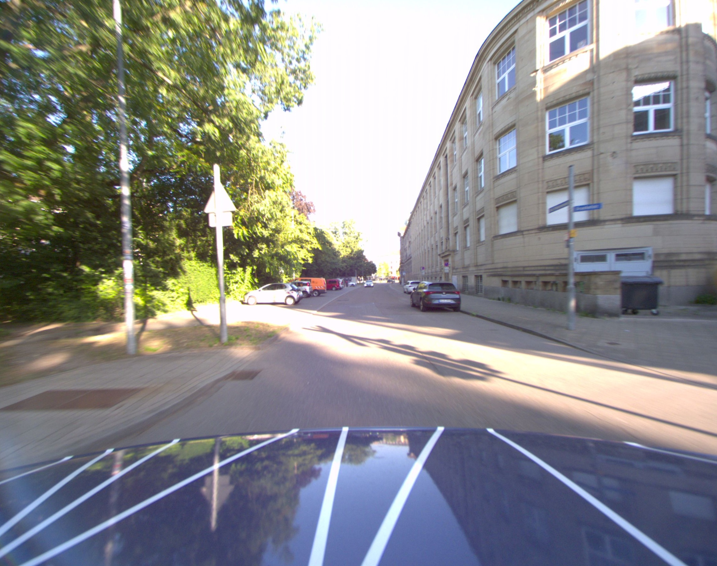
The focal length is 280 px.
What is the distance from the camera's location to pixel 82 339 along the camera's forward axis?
8.00 m

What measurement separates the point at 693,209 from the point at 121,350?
21817 millimetres

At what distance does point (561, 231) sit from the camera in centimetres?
1443

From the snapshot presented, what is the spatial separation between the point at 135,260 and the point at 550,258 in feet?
66.4

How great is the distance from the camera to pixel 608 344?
7000 mm

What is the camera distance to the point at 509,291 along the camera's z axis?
50.8 ft

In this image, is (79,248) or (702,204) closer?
(79,248)

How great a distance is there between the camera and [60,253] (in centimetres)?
1080

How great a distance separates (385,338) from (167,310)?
35.0ft

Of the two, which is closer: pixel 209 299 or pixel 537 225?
pixel 537 225

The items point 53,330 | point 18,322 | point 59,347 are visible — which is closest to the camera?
point 59,347

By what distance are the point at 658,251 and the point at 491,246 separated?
7.08 meters

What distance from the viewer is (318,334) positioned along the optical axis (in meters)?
8.92

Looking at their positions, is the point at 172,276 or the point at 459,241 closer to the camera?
the point at 172,276

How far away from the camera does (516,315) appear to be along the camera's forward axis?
12.0m

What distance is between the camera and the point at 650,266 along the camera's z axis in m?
13.1

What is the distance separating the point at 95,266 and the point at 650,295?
21.0 metres

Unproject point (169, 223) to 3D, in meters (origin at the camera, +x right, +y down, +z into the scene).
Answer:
(-10.06, -3.12, 14.48)

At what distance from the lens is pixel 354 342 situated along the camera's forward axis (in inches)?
312

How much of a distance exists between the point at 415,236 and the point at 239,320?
5288cm

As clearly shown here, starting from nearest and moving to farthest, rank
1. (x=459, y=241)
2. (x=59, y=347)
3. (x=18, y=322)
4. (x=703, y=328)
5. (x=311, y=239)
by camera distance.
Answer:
1. (x=59, y=347)
2. (x=703, y=328)
3. (x=18, y=322)
4. (x=459, y=241)
5. (x=311, y=239)

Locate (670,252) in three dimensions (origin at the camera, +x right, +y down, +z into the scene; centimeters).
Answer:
(1354, -132, 1298)

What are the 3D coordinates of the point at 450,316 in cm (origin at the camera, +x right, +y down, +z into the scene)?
(415, 152, 1301)
